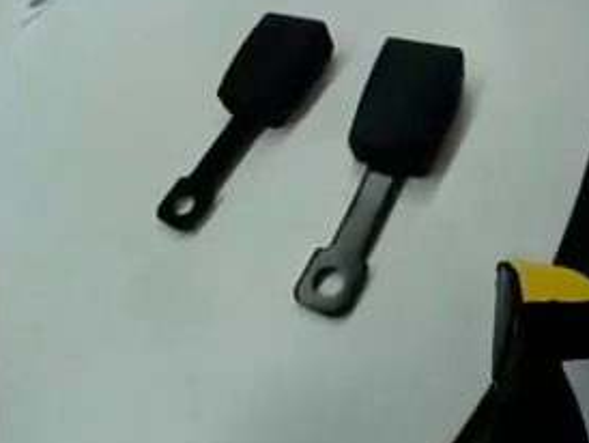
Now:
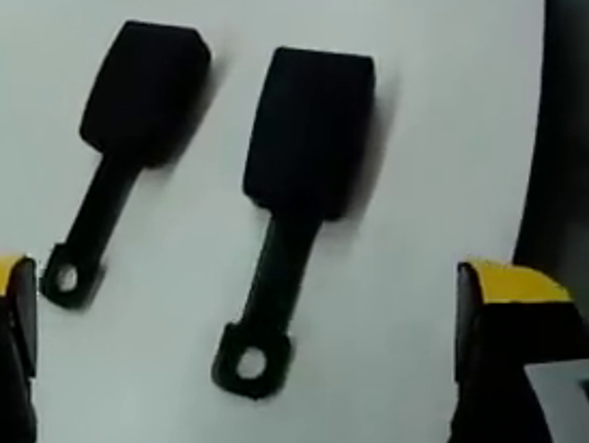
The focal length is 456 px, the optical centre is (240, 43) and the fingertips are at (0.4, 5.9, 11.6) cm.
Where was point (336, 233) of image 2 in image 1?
[420, 187]
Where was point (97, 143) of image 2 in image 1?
[231, 104]
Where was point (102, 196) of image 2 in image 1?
[227, 146]
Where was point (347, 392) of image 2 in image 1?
[411, 322]
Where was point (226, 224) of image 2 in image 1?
[330, 171]
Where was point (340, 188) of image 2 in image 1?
[428, 152]
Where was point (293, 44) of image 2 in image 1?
[401, 35]
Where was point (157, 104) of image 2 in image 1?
[284, 77]
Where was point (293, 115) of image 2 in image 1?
[395, 84]
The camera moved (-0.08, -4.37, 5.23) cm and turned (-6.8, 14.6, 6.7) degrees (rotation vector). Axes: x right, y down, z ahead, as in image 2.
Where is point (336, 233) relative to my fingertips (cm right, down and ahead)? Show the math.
Same point in image 1: (420, 187)
Lens distortion: large, but it mostly cancels out here
Corrected for the turn = (420, 187) rotated by (6.8, -14.6, -6.7) degrees = (304, 109)
Shift in y = 109 - 233 = -124 px
Pixels from centre = 109 - 43 = 66 px
Depth = (focal length * move down - pixels from centre * move ahead) / shift = (456 * (-4.37) - 66 * 5.23) / (-124) = (-1992.72 - 345.18) / (-124) = -2337.9 / (-124) = 18.9 cm
Right of the camera: about 4.3 cm
Down from the camera: about 8.5 cm
Offset = (right, down, depth) - fingertips = (4.3, 8.5, 18.9) - (0.4, 5.9, 11.6) = (3.9, 2.6, 7.3) cm
Would closing now pinch that exact spot? no
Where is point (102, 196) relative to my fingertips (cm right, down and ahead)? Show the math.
Same point in image 1: (227, 146)
Lens distortion: too large to triangulate
Estimated depth: about 21.1 cm
Right of the camera: about -6.9 cm
Down from the camera: about 7.6 cm
Offset = (right, down, depth) - fingertips = (-6.9, 7.6, 21.1) - (0.4, 5.9, 11.6) = (-7.3, 1.7, 9.5) cm
Would closing now pinch that exact spot? no
